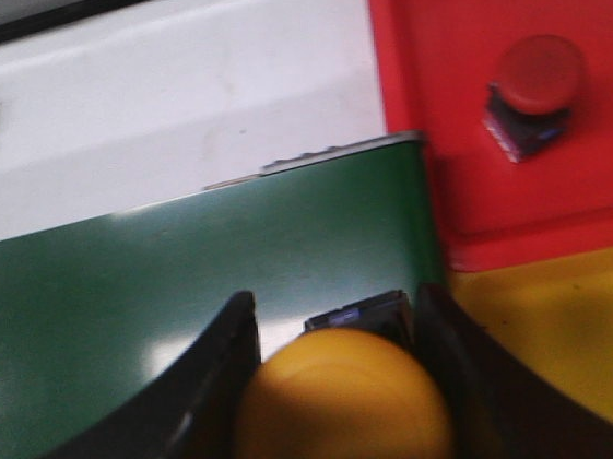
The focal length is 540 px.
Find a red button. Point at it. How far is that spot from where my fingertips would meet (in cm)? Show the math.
Where the fingertips would meet: pixel (345, 331), depth ≈ 11.7 cm
Red button: pixel (540, 73), depth ≈ 23.9 cm
Ahead = object depth - fingertip depth = 23.9 - 11.7 = 12.2 cm
Right of the fingertips ≈ 8.9 cm
Down from the fingertips ≈ -8.1 cm
Total distance = √(ahead² + right² + down²) = √(12.2² + 8.9² + (-8.1)²) = 17.1 cm
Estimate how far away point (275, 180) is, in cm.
26.2
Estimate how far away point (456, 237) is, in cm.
28.9
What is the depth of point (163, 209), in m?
0.271
